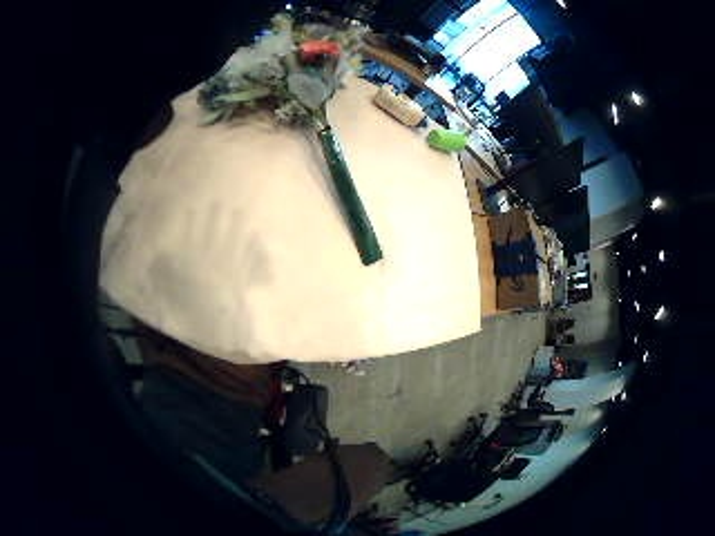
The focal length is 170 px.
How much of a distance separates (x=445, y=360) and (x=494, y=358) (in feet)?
3.485

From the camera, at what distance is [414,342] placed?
0.305 m

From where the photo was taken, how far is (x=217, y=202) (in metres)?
0.208

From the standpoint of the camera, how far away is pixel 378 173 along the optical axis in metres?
0.349

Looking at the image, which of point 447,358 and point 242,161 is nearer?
point 242,161

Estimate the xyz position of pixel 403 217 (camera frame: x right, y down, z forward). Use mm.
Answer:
(87, -55, 348)

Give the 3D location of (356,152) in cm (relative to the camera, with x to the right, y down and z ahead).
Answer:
(-1.0, -19.3, 33.8)

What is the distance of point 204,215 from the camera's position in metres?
0.195

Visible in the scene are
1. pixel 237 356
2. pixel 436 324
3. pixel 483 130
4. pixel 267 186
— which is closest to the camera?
pixel 237 356

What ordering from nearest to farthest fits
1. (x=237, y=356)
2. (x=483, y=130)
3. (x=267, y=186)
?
(x=237, y=356) → (x=267, y=186) → (x=483, y=130)

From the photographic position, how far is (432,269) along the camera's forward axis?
14.05 inches

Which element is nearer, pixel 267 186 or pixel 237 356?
pixel 237 356

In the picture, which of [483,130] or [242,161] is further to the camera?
[483,130]

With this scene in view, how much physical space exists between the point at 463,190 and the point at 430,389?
1542mm

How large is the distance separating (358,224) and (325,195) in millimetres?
79

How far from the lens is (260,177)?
0.800 ft

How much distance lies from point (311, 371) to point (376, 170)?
1.049 m

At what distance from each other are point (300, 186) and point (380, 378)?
125.0 cm

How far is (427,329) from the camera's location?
12.78 inches

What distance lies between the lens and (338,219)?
28.5 cm

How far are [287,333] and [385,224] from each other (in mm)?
248

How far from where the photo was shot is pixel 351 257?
28.0 centimetres

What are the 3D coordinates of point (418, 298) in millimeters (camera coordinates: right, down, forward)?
(116, 108, 326)
